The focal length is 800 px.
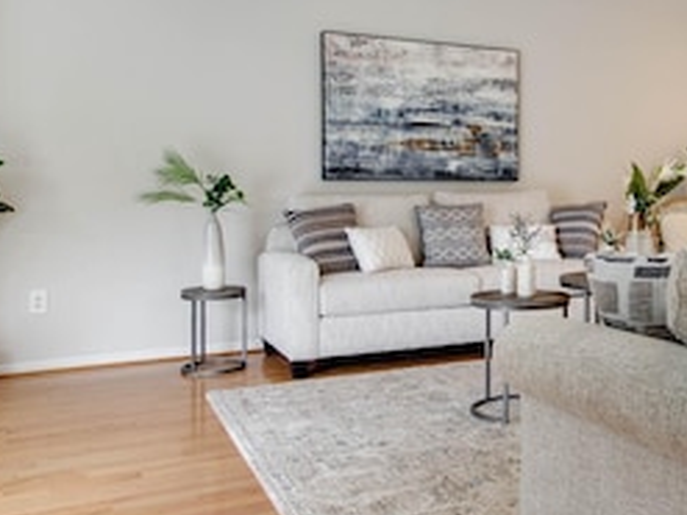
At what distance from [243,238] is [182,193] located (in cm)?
45

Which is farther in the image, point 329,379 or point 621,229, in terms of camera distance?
point 621,229

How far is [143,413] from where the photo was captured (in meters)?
4.03

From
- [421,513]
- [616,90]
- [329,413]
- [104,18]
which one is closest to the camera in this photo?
[421,513]

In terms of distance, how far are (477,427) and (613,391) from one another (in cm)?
171

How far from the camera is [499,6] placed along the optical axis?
18.3 feet

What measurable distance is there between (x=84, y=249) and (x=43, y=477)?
196cm

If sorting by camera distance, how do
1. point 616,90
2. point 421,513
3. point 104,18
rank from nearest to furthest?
1. point 421,513
2. point 104,18
3. point 616,90

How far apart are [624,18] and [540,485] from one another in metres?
4.81

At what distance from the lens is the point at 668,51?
19.9ft

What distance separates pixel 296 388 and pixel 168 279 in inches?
49.9

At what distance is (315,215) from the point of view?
196 inches

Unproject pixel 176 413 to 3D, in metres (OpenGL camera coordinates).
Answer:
(-0.68, -0.68, -3.99)

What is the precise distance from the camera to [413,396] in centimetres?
392

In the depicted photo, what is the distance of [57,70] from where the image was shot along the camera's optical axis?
4910 millimetres

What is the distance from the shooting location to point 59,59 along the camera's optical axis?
193 inches

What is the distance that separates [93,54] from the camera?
494cm

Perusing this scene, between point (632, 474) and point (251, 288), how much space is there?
146 inches

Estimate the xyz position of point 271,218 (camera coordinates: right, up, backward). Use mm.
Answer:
(-397, 257, -5288)

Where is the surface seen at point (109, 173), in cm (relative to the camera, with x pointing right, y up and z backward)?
(-124, 49, -501)

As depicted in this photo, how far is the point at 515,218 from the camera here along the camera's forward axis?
5322 millimetres

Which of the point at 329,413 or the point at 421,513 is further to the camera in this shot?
the point at 329,413
